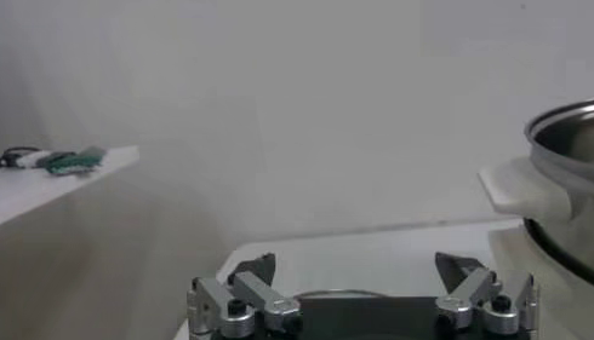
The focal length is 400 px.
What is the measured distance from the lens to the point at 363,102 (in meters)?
0.61

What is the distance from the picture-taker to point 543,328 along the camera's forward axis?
0.968 feet

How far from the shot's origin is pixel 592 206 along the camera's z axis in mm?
214

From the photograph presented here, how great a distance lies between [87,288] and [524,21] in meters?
0.90

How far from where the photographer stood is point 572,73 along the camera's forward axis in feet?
1.77

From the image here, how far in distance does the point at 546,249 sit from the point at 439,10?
0.41m

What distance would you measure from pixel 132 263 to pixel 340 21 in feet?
1.88

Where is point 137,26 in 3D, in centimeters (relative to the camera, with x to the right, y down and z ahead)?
(-24.7, -22.5, 64.4)

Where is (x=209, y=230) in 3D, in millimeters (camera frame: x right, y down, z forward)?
(-154, 107, 727)

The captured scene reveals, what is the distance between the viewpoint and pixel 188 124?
26.61 inches

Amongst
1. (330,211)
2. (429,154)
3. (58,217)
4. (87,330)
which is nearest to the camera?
(429,154)

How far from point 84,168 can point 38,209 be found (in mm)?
379

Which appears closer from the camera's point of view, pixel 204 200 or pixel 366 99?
pixel 366 99

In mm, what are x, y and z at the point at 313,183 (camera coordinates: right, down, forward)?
(29, 22, 666)

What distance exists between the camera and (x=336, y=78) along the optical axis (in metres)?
0.61

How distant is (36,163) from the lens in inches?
21.82

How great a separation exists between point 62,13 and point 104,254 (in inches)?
16.68

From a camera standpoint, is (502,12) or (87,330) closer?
(502,12)

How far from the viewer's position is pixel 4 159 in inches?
23.59

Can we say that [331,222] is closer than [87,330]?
Yes

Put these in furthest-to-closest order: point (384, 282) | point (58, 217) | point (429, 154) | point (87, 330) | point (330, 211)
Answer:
point (87, 330)
point (58, 217)
point (330, 211)
point (429, 154)
point (384, 282)

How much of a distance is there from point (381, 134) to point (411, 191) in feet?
0.35

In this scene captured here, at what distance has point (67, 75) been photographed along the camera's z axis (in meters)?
0.69
